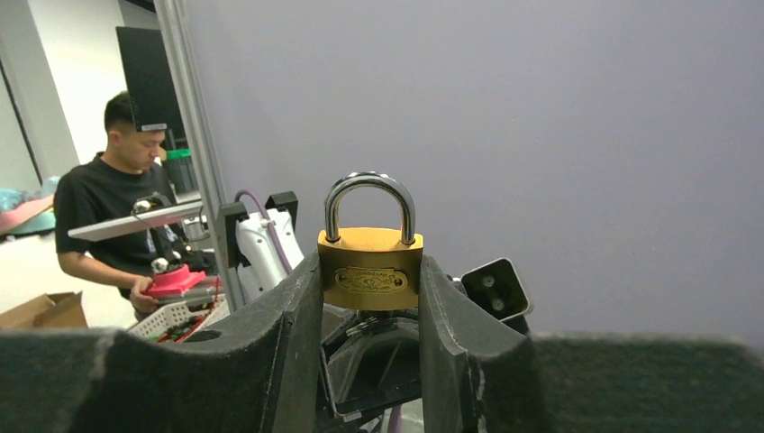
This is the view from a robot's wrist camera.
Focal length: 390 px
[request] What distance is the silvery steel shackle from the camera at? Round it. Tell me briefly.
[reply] About 0.12 meters.
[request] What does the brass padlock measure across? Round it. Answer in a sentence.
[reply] That'd be about 0.04 meters.
